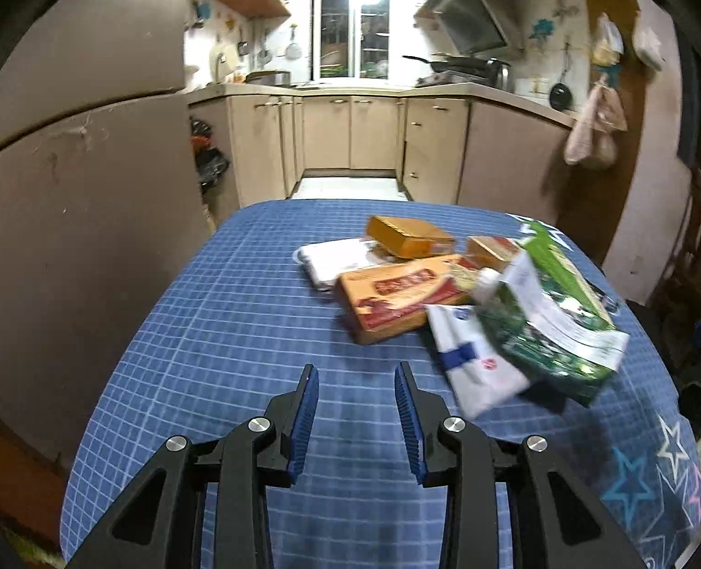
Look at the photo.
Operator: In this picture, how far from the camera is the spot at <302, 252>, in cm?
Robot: 29.3 cm
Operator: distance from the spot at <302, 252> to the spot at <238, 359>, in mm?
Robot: 133 mm
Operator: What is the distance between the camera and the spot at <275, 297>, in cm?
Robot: 26.4 cm
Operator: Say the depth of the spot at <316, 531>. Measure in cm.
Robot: 10.9 cm
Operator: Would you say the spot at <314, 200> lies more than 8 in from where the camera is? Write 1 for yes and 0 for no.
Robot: 1
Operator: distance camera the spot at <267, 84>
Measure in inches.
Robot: 68.4 in
